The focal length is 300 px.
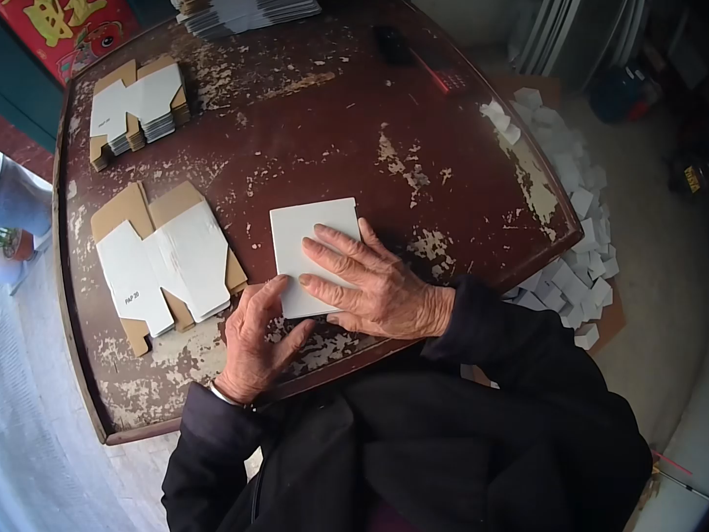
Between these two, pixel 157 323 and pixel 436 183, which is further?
pixel 436 183

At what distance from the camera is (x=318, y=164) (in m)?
0.412

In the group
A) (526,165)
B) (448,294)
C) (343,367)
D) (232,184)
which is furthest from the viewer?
(526,165)

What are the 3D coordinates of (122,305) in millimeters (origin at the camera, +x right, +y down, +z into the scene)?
(-326, 57, 332)

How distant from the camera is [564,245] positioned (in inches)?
16.38

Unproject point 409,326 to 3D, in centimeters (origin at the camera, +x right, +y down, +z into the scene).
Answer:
(5.5, 5.9, 29.0)

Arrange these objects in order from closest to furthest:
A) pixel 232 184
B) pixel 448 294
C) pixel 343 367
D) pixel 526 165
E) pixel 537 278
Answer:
pixel 448 294 < pixel 343 367 < pixel 232 184 < pixel 526 165 < pixel 537 278

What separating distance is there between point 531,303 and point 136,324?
1.202 meters

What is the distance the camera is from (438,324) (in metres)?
0.295

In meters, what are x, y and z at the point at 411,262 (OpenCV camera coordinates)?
(0.077, -0.004, 0.399)

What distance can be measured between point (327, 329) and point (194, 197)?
0.264 meters

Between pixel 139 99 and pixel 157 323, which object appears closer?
pixel 157 323

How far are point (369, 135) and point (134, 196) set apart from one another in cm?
38.3

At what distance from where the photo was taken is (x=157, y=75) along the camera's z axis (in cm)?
38.7

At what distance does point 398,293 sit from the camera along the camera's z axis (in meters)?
0.282

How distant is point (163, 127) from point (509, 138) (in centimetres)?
60.1

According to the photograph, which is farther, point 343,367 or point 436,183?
point 436,183

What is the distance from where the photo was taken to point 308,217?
1.013 ft

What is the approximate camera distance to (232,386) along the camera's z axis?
0.286 m

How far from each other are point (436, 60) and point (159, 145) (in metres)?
0.535

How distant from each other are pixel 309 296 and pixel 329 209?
94 millimetres

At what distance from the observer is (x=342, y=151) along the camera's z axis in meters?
0.420

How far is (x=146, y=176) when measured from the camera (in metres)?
0.384
